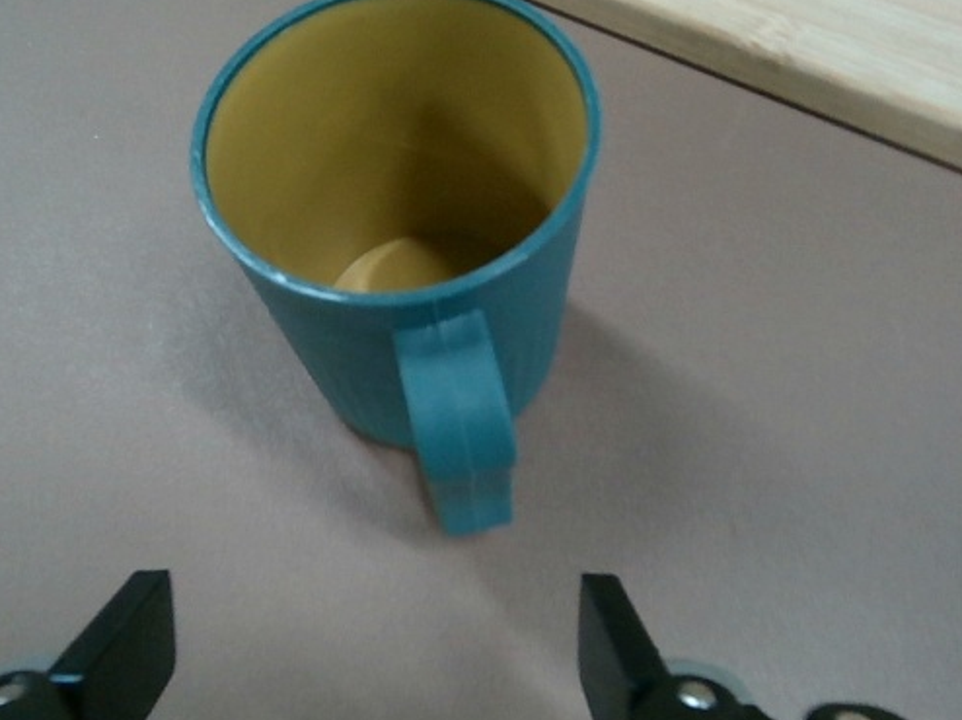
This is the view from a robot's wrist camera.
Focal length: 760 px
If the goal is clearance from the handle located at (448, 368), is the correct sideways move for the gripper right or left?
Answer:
Left.
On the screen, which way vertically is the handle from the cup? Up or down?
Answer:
Down.
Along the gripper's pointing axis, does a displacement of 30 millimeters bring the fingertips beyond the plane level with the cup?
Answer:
No.
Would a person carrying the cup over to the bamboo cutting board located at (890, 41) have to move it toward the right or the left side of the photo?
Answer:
Right.
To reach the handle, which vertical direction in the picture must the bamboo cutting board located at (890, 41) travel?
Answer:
Down.
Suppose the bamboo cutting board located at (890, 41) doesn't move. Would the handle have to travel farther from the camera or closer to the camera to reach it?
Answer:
Farther.
